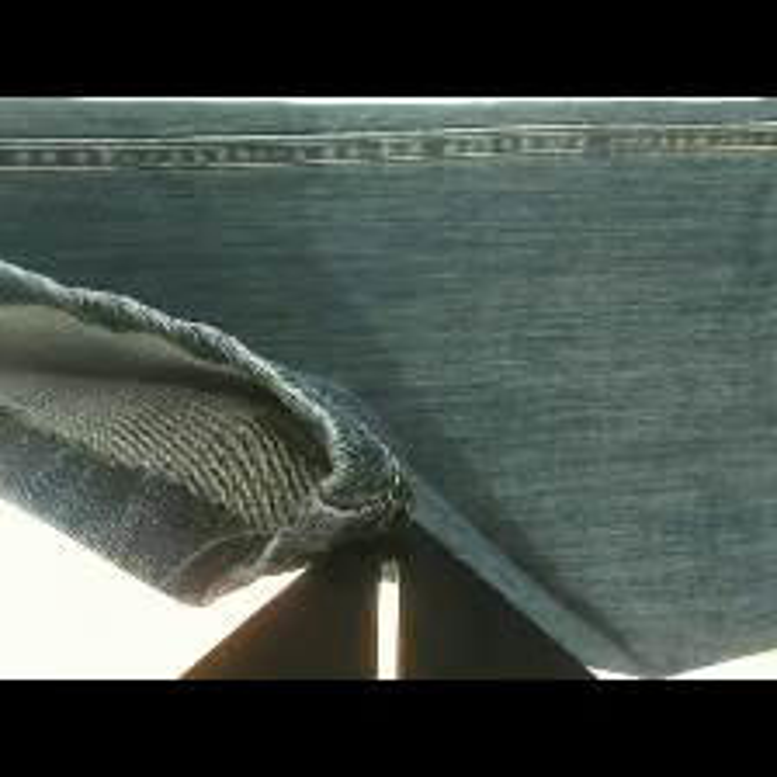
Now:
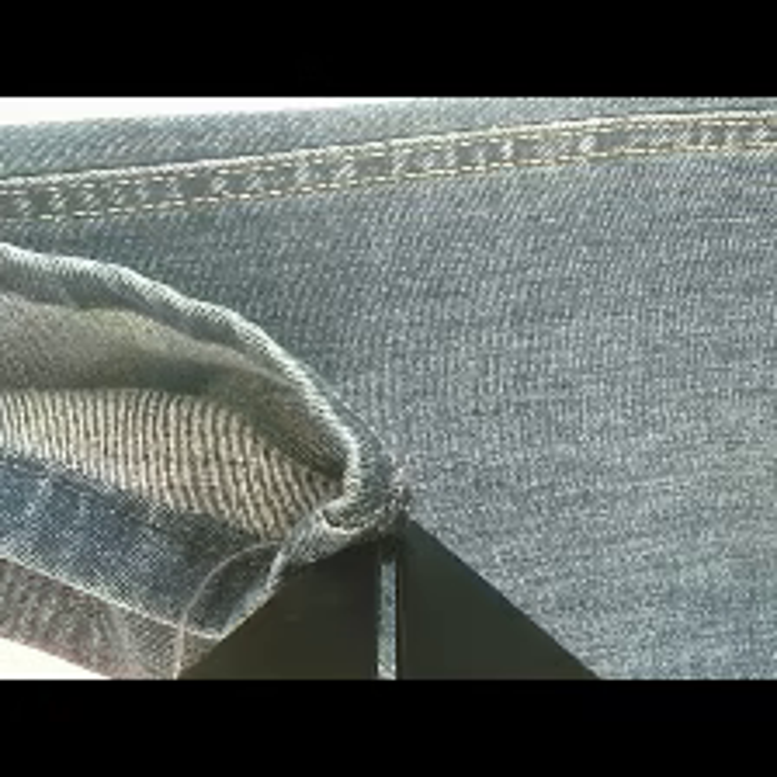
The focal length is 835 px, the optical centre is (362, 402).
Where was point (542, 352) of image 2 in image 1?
[540, 296]
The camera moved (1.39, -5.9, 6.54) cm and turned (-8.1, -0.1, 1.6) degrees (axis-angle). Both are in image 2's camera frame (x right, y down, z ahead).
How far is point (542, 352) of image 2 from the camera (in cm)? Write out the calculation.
In image 1: (540, 296)
Lens distortion: small
Corrected for the turn = (540, 296) rotated by (8.1, 0.1, -1.6) degrees = (542, 168)
Disparity in y = 168 - 352 = -184 px
Pixels from centre = 168 - 402 = -234 px
Depth = (focal length × move down - pixels from centre × move ahead) / disparity = (835 × (-5.9) - (-234) × 6.54) / (-184) = (-4926.5 - (-1530.36)) / (-184) = -3396.14 / (-184) = 18.5 cm
